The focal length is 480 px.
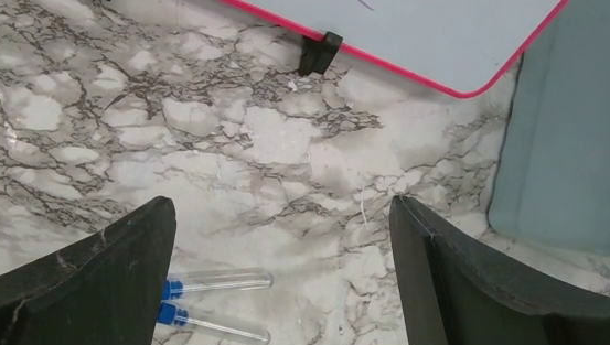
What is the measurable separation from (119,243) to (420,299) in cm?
7.0

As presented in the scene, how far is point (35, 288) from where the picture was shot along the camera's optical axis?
0.079 meters

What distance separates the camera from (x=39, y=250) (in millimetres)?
280

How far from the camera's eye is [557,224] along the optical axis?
15.60 inches

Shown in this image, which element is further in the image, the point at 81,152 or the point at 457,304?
the point at 81,152

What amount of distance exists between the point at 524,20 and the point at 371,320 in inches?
10.64

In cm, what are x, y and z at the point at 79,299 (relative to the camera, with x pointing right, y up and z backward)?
(-3.9, -2.2, -8.4)

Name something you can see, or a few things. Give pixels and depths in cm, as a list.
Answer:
- marble table (2, 97): 26.9 cm

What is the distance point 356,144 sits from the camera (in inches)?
15.53

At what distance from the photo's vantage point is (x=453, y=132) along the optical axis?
45.2 cm

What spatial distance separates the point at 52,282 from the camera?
8.2cm

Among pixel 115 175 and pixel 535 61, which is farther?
pixel 535 61

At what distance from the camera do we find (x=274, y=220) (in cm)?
35.7

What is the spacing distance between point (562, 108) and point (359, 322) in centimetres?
26.5

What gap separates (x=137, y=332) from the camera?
0.115 m

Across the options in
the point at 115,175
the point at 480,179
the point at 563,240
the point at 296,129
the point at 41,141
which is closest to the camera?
the point at 41,141

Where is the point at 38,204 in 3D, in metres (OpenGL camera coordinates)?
(-0.156, -0.018, -0.279)

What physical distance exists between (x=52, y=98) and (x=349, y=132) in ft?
0.710
